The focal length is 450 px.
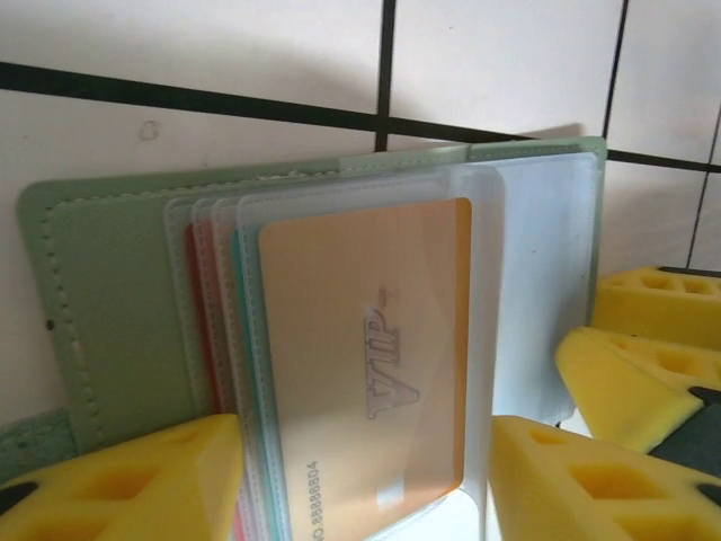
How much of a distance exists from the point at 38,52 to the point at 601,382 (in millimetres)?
153

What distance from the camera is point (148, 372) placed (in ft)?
0.275

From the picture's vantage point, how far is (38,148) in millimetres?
71

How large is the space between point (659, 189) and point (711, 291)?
0.058 m

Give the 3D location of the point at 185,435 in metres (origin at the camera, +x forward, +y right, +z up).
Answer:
(0.081, -0.032, -0.030)

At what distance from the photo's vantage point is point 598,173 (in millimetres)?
151

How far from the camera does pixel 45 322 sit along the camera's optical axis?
2.97 inches

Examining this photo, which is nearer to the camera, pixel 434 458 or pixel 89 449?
pixel 89 449

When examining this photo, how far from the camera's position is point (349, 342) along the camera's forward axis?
0.099 meters

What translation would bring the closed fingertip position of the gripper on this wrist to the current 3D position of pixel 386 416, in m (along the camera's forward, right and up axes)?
(0.016, 0.006, -0.001)

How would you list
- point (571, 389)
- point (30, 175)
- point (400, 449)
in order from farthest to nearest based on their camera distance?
point (571, 389) → point (400, 449) → point (30, 175)

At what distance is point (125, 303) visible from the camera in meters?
0.079

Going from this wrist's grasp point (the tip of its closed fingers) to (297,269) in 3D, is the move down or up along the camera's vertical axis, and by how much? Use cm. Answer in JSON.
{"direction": "up", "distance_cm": 3.5}

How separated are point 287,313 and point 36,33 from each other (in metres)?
0.061

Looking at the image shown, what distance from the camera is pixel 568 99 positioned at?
14.4 cm

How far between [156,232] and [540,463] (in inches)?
2.99

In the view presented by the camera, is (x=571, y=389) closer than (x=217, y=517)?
No

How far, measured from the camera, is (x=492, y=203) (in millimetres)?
118

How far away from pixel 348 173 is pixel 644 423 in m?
0.103

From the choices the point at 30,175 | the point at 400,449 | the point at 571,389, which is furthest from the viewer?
the point at 571,389

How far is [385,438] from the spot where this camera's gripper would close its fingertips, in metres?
0.020

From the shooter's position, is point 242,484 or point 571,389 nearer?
point 242,484

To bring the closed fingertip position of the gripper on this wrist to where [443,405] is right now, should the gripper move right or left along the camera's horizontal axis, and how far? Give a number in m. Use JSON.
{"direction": "right", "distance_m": 0.021}

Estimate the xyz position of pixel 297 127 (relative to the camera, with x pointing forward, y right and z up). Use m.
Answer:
(0.094, -0.013, 0.031)

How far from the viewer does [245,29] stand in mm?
84

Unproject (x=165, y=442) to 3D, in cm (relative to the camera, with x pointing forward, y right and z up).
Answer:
(7.8, -3.4, -3.0)
